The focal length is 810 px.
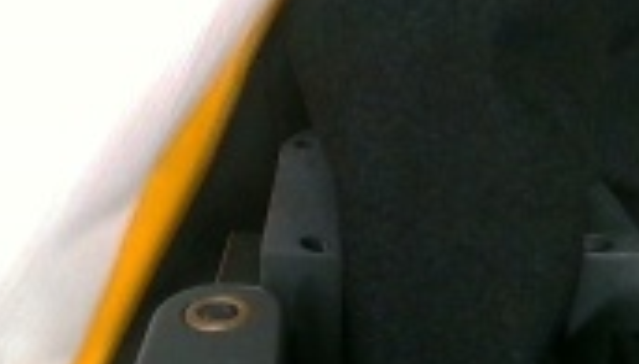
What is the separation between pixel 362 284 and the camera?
79 millimetres

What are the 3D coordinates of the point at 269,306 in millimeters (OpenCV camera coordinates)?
(-4, 11, 74)

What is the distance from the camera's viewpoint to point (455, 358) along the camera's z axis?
7.5 cm

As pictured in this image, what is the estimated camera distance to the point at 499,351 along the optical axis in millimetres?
75

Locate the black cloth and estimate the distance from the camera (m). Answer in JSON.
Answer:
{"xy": [514, 209], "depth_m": 0.078}

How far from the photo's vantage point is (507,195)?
7.9cm

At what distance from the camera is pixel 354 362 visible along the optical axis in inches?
3.15

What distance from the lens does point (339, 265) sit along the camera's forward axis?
81mm

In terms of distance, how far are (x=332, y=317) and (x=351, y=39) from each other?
0.029 m

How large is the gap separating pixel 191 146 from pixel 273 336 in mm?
51

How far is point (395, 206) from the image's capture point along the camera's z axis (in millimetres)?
80

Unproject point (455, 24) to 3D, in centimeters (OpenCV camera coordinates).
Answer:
(1.4, -1.6, 8.1)

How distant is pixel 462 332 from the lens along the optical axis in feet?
0.248

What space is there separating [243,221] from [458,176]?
0.155 feet
